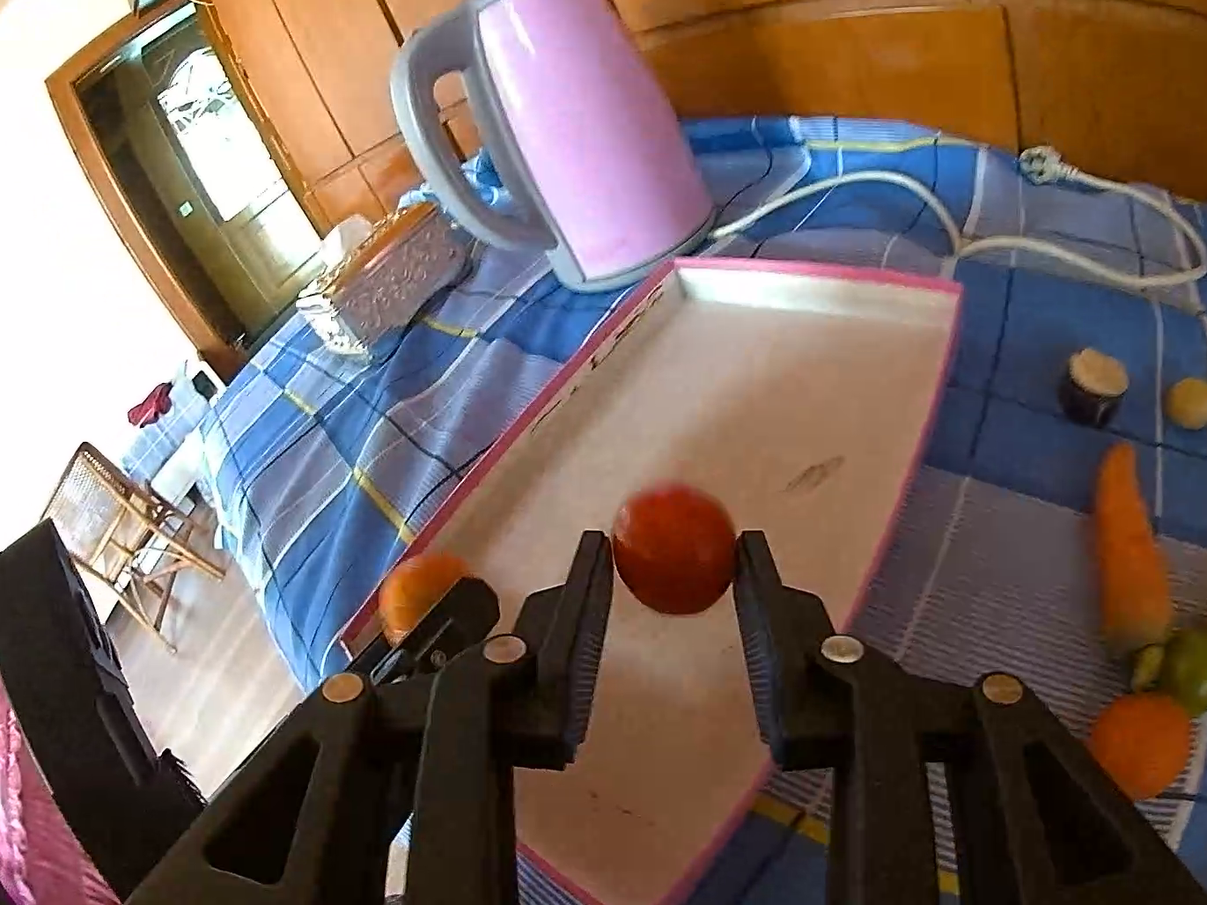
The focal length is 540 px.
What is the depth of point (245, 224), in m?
2.948
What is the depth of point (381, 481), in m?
0.326
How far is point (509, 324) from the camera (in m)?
0.427
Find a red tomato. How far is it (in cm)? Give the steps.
Pixel: (671, 535)
Endpoints: (673, 484), (673, 614)
Apparent span = 614 - 484 = 130 px
Real span ≈ 2.8 cm
Distance from the camera = focal length * real span / apparent span = 540 * 2.8 / 130 = 11.6 cm
